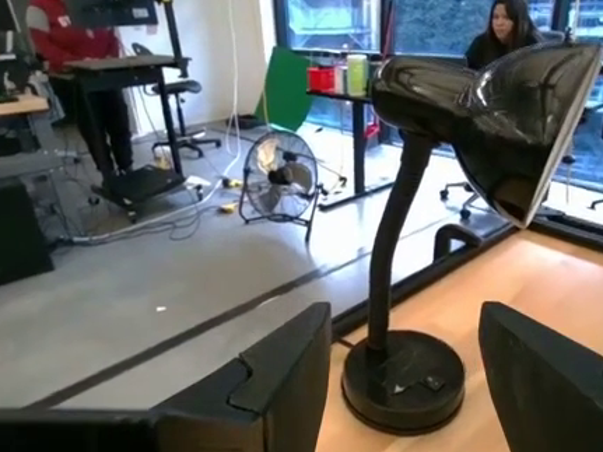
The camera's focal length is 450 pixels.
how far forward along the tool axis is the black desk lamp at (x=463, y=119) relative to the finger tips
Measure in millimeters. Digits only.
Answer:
241
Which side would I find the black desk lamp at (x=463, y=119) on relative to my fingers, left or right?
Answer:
right
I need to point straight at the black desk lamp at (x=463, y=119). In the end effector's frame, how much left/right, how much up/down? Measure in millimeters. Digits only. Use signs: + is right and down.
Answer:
[67, -31]
